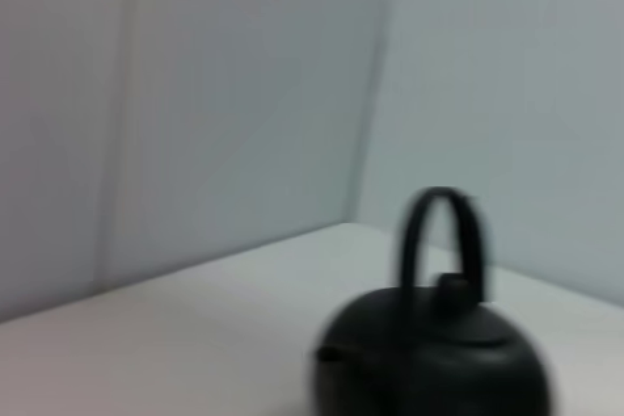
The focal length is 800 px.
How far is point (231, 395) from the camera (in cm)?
48.4
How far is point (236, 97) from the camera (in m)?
0.695
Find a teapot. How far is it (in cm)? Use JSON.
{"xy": [429, 407], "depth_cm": 38.2}
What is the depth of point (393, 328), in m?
0.401
